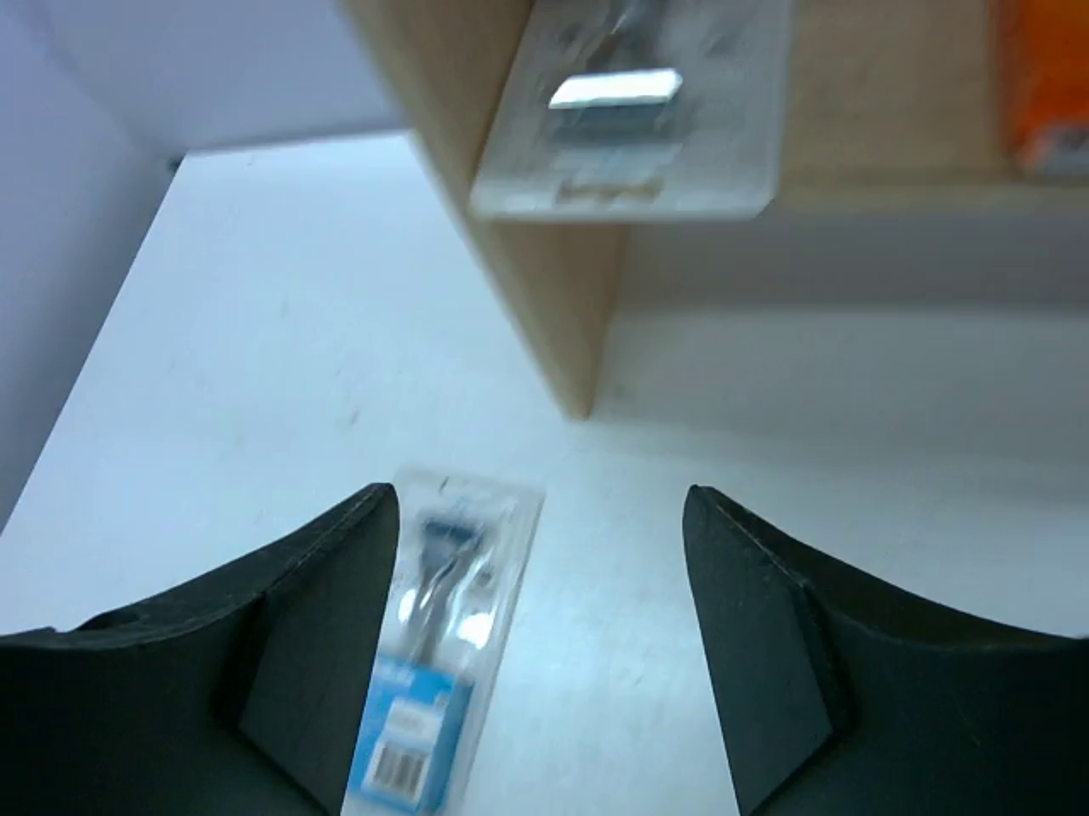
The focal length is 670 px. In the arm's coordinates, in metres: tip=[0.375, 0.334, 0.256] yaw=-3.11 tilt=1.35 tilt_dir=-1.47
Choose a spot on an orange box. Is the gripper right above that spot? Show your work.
Orange box: at (1042, 33)
Going straight down, the gripper lands at: (666, 642)
Error right in the picture ≈ 0.142 m
Error up in the picture ≈ 0.124 m
Picture right, in the arm's axes = (cos(yaw), sin(yaw)) = (cos(-3.11), sin(-3.11)) = (-1.000, -0.032)
Picture up, in the arm's axes = (-sin(yaw), cos(yaw)) = (0.032, -1.000)
Move = error right × picture right + error up × picture up = 0.142 × (-1.000, -0.032) + 0.124 × (0.032, -1.000) = (-0.138, -0.129) m
Goal = tip + move = (0.375, 0.334) + (-0.138, -0.129) = (0.237, 0.205) m
Distance to move = √((-0.138)² + (-0.129)²) = 0.189 m
Lined up (within 0.02 m)? 0.189 ≥ 0.02, so no
